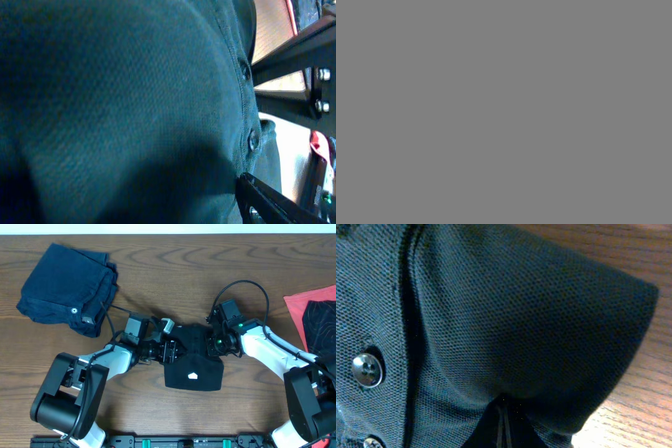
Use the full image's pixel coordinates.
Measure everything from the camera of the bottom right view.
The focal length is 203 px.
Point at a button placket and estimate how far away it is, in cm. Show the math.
Pixel: (367, 369)
Opposite edges: (361, 353), (372, 387)
Apparent size = sqrt((372 - 361)^2 + (387 - 353)^2) = 36 px
Physical size: about 1.6 cm
Depth = focal length * physical size / apparent size = 203 * 1.6 / 36 = 9.0 cm
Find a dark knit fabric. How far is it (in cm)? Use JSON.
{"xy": [491, 305], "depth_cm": 6.8}
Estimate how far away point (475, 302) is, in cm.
6.9
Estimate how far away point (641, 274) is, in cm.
7.7
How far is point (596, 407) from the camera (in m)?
0.08
